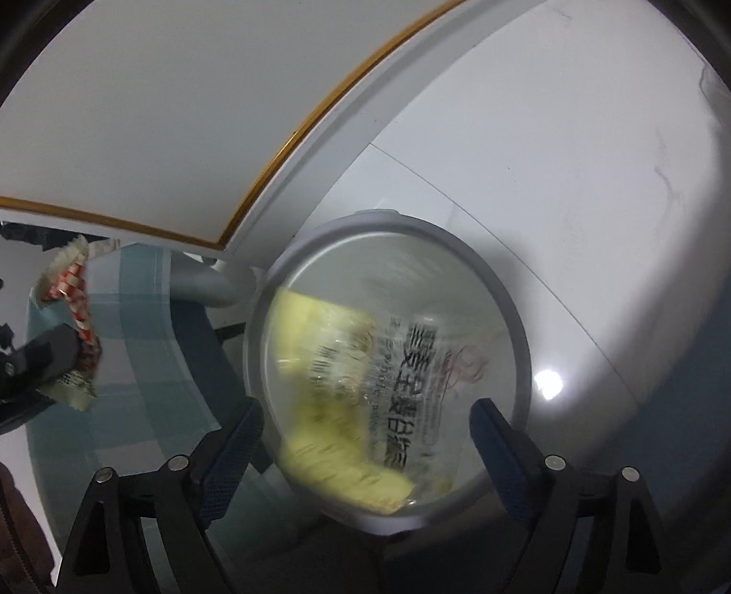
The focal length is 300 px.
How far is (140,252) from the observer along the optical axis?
35.3cm

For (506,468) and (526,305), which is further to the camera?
(526,305)

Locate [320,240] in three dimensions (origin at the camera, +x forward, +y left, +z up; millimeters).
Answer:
(213, 33, 41)

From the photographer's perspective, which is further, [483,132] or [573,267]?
[483,132]

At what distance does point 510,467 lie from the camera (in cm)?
7.1

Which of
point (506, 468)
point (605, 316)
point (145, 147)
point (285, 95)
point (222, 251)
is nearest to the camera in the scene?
point (506, 468)

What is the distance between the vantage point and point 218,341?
43.6 centimetres

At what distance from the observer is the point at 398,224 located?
0.184 metres

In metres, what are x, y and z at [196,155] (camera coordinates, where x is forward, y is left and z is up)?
(0.310, 0.221, 0.190)

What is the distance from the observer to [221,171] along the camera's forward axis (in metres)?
0.356

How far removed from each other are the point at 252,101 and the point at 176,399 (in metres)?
0.388

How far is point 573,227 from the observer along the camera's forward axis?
31.4 cm

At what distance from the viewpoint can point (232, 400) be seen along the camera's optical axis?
0.361 meters

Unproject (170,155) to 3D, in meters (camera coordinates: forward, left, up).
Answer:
(0.283, 0.246, 0.185)

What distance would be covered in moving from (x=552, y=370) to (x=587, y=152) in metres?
0.320

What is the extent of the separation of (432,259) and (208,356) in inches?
14.49

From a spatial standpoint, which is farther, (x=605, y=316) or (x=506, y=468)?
(x=605, y=316)

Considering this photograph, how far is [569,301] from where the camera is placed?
1.019 ft

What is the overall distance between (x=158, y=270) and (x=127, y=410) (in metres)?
0.229

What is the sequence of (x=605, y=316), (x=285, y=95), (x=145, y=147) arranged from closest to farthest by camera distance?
(x=145, y=147) → (x=605, y=316) → (x=285, y=95)

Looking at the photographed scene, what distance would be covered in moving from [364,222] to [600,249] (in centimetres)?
32.3

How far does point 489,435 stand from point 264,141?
43.3 cm

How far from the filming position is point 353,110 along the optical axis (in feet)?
1.334
